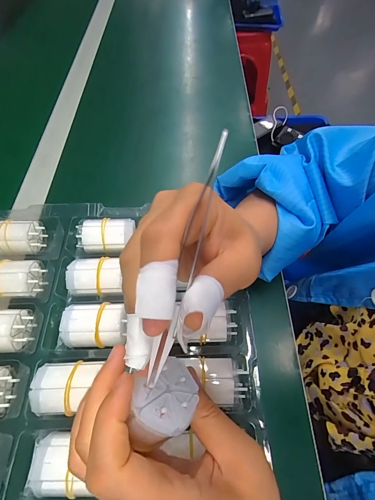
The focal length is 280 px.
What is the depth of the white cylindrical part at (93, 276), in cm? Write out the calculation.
Edges: (65, 277), (121, 277)
Actual size ≈ 5.9 cm
Size in pixels = 121 - 65 = 56 px
Distance = focal length × actual size / size in pixels = 280 × 5.9 / 56 = 29.5 cm
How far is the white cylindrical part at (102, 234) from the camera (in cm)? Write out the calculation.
Edges: (76, 227), (134, 230)
Actual size ≈ 6.6 cm
Size in pixels = √((134 - 76)² + (230 - 227)²) = 58 px
Distance = focal length × actual size / size in pixels = 280 × 6.6 / 58 = 31.9 cm
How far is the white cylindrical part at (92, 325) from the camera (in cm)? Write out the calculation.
Edges: (59, 325), (125, 325)
Actual size ≈ 6.3 cm
Size in pixels = 125 - 59 = 66 px
Distance = focal length × actual size / size in pixels = 280 × 6.3 / 66 = 26.7 cm
